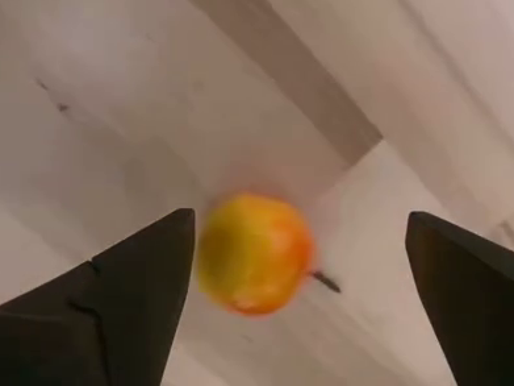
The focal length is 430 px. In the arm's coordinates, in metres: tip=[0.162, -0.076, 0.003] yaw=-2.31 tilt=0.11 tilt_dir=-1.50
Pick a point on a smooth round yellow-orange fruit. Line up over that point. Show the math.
Smooth round yellow-orange fruit: pixel (255, 241)
Where the gripper would land: (299, 197)
Error right in the image ≈ -0.014 m
Error up in the image ≈ -0.006 m
Image right, in the arm's axes = (cos(yaw), sin(yaw)) = (cos(-2.31), sin(-2.31)) = (-0.674, -0.739)
Image up, in the arm's axes = (-sin(yaw), cos(yaw)) = (0.739, -0.674)
Move = error right × image right + error up × image up = -0.014 × (-0.674, -0.739) + (-0.006) × (0.739, -0.674) = (0.005, 0.014) m
Target = tip + move = (0.162, -0.076) + (0.005, 0.014) = (0.167, -0.062) m
Distance to move = √(0.005² + 0.014²) = 0.015 m
Lined up already (within 0.02 m)? 0.015 < 0.02, so yes
